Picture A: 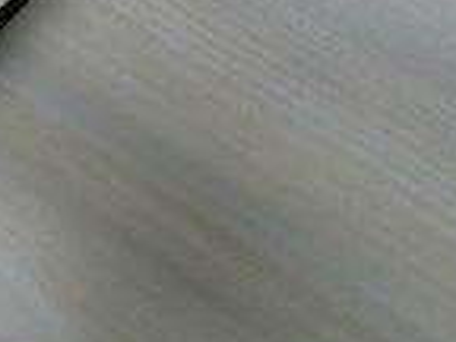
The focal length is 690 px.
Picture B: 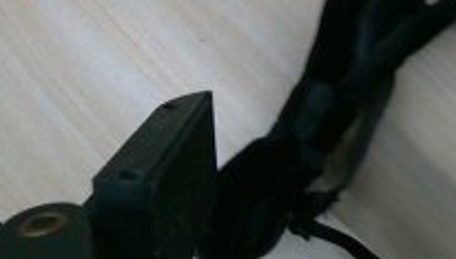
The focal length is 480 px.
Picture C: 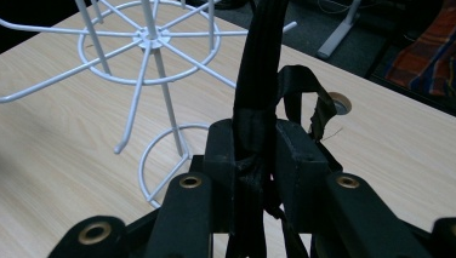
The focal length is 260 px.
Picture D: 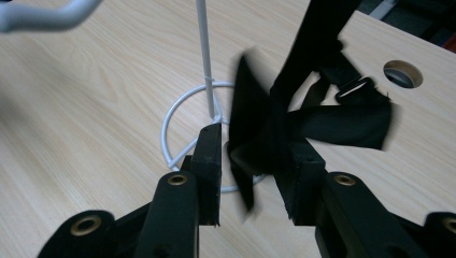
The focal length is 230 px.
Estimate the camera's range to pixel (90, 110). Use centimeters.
28.2 cm
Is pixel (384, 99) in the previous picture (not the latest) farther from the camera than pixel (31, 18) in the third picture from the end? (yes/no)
yes
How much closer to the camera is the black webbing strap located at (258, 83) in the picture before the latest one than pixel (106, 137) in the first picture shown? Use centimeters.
6.7 cm
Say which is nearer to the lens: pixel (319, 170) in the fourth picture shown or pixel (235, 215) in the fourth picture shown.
pixel (319, 170) in the fourth picture shown
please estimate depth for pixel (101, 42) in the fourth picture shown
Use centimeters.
33.8 cm
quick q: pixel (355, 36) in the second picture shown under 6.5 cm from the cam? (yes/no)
no
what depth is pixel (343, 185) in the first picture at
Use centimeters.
16.4 cm
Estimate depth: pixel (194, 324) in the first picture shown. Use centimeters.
16.1 cm
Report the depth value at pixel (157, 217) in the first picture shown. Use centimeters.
15.9 cm
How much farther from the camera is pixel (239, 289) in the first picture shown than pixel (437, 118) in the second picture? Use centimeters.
2.6 cm
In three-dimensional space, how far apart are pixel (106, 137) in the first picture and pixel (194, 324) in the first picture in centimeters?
4.7 cm
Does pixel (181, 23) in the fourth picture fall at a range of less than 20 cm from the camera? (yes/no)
no
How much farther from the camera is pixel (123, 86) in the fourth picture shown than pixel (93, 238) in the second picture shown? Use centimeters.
22.9 cm
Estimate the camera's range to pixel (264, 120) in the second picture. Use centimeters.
15.6 cm
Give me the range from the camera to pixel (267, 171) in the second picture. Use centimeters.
12.2 cm
